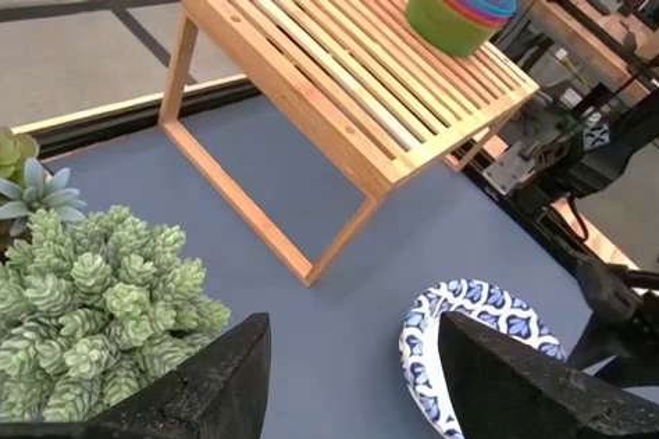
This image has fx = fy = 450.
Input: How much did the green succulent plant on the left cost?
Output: The photo doesn't show its price, so I can't tell.
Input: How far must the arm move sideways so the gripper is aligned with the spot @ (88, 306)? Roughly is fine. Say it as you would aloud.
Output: Fourteen centimetres left
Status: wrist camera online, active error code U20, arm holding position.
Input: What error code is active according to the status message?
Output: Error code U20
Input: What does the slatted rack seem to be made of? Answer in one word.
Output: Wood
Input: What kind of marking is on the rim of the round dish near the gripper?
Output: The rim has a blue, leaf-like pattern on a white background.
